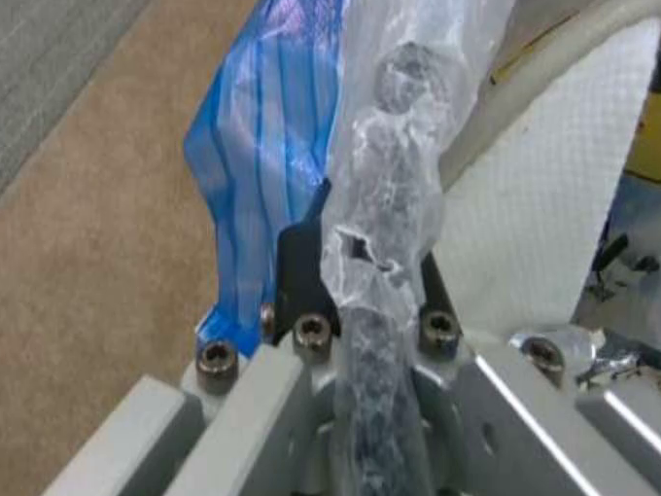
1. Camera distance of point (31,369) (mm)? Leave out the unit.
450
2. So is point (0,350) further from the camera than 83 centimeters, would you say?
No.
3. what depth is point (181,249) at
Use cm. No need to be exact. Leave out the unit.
55
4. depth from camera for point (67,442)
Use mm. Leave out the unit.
423
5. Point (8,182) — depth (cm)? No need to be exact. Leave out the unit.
56
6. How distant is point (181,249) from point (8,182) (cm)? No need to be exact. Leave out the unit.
24
